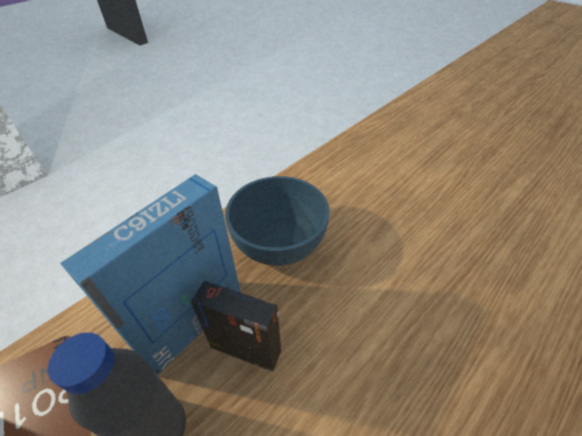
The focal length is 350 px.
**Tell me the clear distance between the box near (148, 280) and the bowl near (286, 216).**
0.9 inches

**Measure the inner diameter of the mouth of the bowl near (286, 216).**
4.3 inches

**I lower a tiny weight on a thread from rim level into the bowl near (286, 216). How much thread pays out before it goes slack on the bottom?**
2.1 inches

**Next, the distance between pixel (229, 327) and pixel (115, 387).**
4.0 inches

